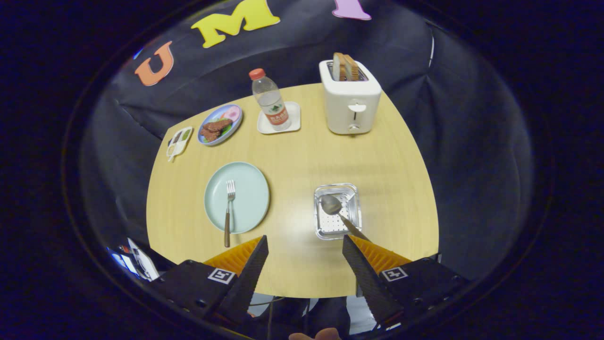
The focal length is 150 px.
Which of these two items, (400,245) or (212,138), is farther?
(212,138)

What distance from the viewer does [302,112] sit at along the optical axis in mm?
439

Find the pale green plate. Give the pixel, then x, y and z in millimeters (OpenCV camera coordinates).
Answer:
[239, 198], at (-169, 77, 356)

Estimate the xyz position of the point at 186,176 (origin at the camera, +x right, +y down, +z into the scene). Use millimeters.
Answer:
(-435, 20, 421)

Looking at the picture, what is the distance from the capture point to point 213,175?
0.37 m

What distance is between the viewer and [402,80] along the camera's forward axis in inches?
19.10

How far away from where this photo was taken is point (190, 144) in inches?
19.23

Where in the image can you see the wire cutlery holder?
[335, 225]

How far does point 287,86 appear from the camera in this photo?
591 millimetres

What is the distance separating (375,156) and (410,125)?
0.53m

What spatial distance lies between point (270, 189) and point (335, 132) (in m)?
0.23

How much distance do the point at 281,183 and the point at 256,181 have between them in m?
0.06

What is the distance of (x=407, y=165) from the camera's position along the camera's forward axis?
32.5cm

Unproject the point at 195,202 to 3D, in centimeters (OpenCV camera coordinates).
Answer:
(-35.1, 10.9, 37.5)

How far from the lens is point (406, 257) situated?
0.24 metres

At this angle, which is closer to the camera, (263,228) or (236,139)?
(263,228)

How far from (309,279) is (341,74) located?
52.3 centimetres

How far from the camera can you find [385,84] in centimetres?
53.9

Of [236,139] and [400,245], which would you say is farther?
[236,139]
